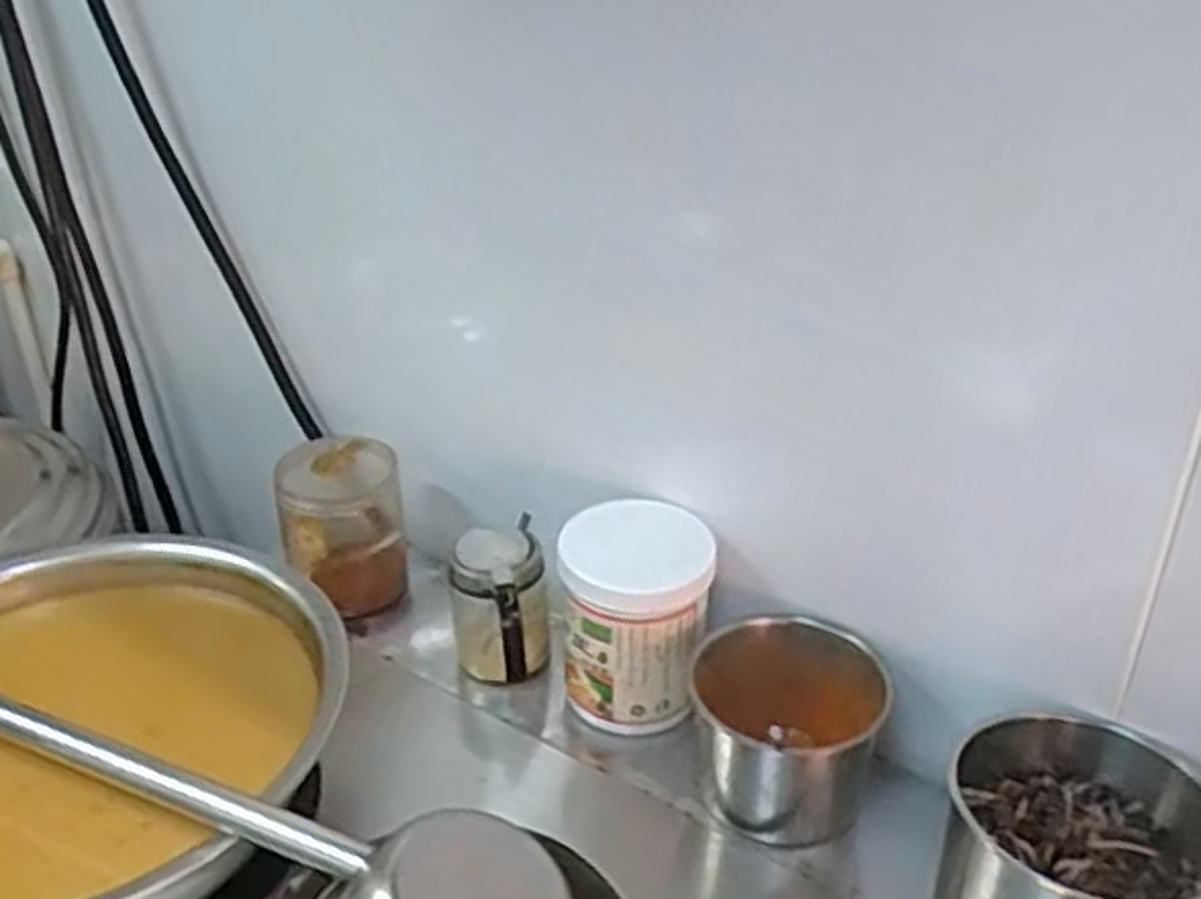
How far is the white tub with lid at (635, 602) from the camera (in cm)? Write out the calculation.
Endpoints: (635, 497), (635, 735)
Actual size ≈ 18.1 cm
Size in pixels = 735 − 497 = 238 px
Focal length ≈ 1160 px
Depth = focal length × actual size ÷ size in pixels = 1160 × 18.1 ÷ 238 = 88.2 cm
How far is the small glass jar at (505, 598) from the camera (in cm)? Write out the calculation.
Endpoints: (492, 527), (508, 684)
Actual size ≈ 12.6 cm
Size in pixels = √((508 − 492)² + (684 − 527)²) = 158 px
Depth = focal length × actual size ÷ size in pixels = 1160 × 12.6 ÷ 158 = 92.5 cm
